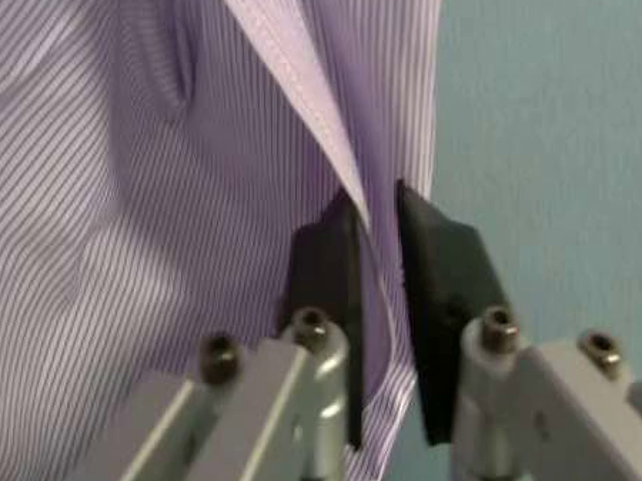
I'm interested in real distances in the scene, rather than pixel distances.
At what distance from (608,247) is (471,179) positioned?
115 millimetres

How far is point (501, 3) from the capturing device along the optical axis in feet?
1.231

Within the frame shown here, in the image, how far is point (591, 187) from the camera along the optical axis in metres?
0.364

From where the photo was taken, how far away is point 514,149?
1.260 feet

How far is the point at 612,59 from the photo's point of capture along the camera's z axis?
348 mm

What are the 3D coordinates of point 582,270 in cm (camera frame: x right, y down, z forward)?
(21.5, 1.8, 37.3)

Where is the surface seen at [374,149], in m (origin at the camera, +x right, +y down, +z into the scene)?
(0.016, -0.021, 0.139)

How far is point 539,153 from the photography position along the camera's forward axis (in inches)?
14.83

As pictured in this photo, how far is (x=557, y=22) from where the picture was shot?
0.361 metres

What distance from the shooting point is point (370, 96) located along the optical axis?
0.136 metres

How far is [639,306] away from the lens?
1.178 feet

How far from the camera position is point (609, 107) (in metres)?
0.353

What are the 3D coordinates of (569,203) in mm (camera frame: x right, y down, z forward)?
(204, -23, 371)

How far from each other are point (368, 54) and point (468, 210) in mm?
295
